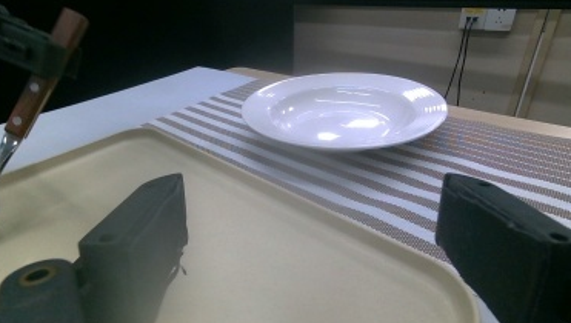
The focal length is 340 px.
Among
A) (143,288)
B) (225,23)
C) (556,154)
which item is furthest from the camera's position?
(225,23)

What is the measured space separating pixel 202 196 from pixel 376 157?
16.5 centimetres

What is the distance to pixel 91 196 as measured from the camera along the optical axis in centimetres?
29.0

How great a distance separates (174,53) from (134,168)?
27.26 inches

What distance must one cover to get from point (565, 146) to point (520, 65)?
1.12 meters

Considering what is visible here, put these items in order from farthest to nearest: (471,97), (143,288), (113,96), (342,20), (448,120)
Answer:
(342,20), (471,97), (113,96), (448,120), (143,288)

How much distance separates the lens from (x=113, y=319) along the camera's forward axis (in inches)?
2.57

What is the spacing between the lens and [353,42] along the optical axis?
61.60 inches

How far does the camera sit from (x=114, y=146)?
0.37 meters

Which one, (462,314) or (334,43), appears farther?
(334,43)

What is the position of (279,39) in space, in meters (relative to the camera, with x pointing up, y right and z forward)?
(0.472, -0.024, 1.303)

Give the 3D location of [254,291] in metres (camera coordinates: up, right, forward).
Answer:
(-0.076, -0.018, 0.193)

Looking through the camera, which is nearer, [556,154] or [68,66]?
[68,66]

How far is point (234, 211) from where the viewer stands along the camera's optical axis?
25.8 cm

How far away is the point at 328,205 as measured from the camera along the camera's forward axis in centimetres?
26.3

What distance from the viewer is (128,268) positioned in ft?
0.21

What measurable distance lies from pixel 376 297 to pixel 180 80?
1.711ft

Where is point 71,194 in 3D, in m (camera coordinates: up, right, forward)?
(-0.030, -0.192, 0.295)

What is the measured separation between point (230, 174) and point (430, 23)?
1338mm

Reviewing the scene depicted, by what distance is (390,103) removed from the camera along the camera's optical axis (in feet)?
1.27

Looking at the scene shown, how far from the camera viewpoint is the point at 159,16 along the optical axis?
86.5 cm

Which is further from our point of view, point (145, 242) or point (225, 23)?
point (225, 23)

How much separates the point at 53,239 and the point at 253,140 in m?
0.20
